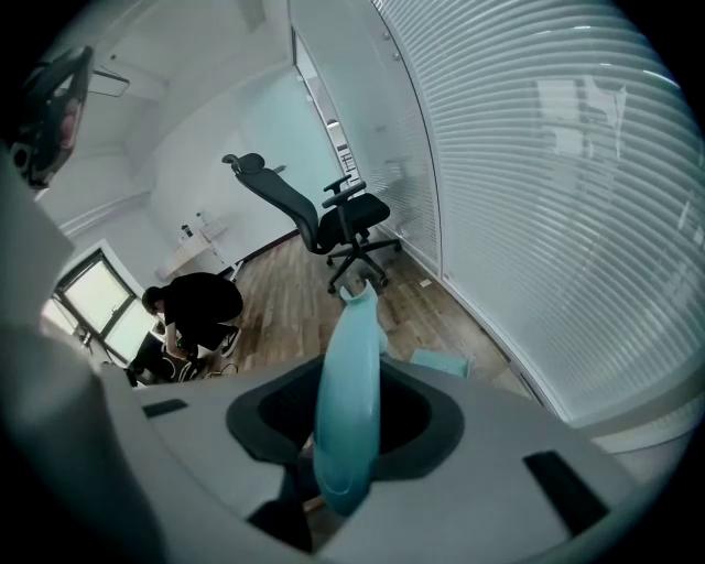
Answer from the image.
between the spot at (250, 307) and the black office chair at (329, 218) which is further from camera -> The more distant is the spot at (250, 307).
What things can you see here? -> I can see a black office chair, a person in dark clothes, a window, a glass partition with blinds, a wooden floor and a teal object up front.
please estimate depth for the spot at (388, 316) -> Approximately 91.6 centimetres.
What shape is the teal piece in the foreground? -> Long and narrow, with rounded sides
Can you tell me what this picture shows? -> A wide fisheye view of a bright room with a wooden floor, where a person in dark clothes bends down near a window, an office chair stands by a glass partition, and a teal gripper-like part sits in the foreground.
